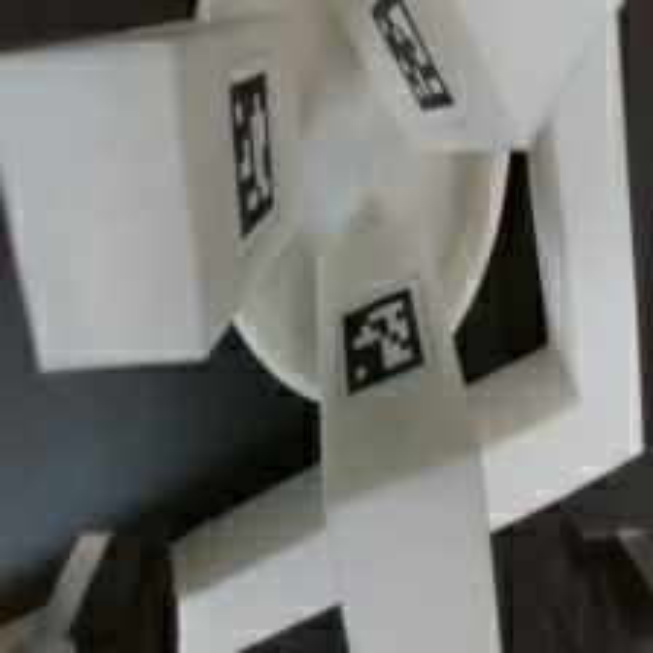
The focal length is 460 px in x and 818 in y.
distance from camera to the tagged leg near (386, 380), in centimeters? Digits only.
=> 11.8
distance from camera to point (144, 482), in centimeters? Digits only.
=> 20.7
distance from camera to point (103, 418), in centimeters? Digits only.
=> 20.1
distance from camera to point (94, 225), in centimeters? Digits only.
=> 8.8
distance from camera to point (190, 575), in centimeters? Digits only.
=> 19.0
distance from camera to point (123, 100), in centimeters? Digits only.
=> 8.3
